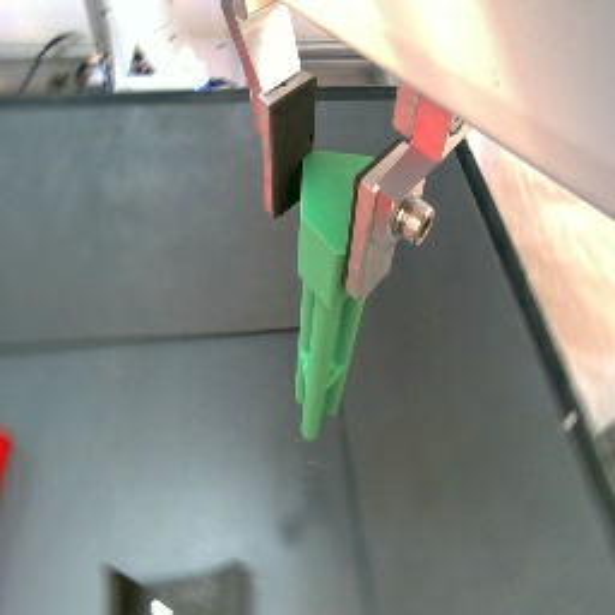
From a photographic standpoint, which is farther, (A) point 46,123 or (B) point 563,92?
(A) point 46,123

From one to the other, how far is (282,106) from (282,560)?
341 mm

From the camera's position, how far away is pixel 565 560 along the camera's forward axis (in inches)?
10.40

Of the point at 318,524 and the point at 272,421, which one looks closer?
the point at 318,524

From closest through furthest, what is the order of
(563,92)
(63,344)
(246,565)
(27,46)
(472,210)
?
(563,92)
(246,565)
(472,210)
(63,344)
(27,46)

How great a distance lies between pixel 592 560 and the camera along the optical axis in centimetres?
25.5

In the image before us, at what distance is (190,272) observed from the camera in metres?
0.460

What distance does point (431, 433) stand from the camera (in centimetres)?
35.5

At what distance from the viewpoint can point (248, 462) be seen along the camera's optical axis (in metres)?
0.413

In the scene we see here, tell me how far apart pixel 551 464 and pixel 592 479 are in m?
0.026

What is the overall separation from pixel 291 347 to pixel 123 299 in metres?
0.212

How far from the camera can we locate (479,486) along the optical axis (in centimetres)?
31.4

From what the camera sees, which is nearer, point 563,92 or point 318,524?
point 563,92

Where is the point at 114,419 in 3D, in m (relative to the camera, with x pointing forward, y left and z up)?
(0.430, 0.214, -0.094)

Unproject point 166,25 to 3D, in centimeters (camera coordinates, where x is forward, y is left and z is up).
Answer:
(53.8, 19.3, 30.9)

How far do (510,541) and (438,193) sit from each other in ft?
0.892

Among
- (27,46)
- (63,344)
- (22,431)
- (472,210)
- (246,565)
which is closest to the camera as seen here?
(246,565)

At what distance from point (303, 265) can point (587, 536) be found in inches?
10.39

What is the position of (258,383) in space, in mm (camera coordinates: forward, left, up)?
(455, 51, -66)

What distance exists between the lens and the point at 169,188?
440mm

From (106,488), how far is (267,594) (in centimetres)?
18.9

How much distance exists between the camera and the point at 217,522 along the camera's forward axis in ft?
1.264

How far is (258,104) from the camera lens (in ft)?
0.426
